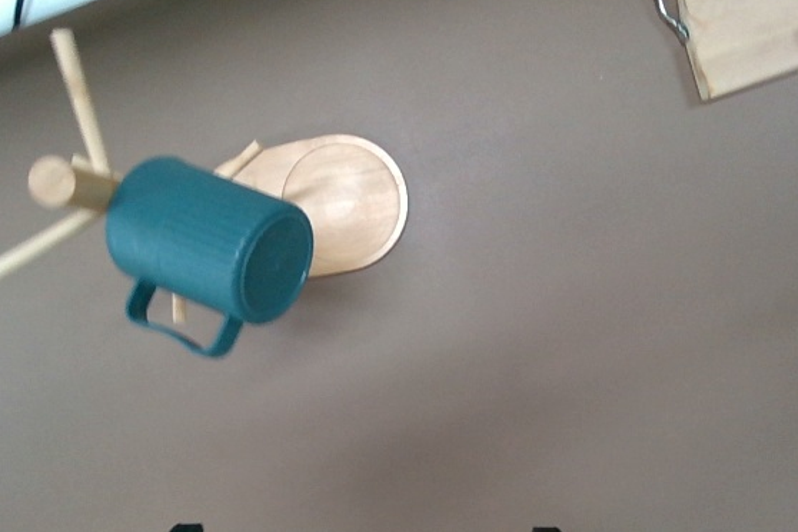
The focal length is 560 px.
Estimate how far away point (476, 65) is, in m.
0.552
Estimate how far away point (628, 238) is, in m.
0.571
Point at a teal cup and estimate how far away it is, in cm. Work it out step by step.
Position in the image: (189, 232)
Endpoints: (106, 224), (295, 298)
Span in the image = sqrt((295 - 106)^2 + (298 - 224)^2) = 203 px
Real span ≈ 12.0 cm
Depth = focal length * real span / span in the image = 560 * 12.0 / 203 = 33.1 cm
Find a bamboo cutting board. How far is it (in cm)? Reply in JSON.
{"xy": [758, 29], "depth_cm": 54.1}
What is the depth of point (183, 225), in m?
0.312
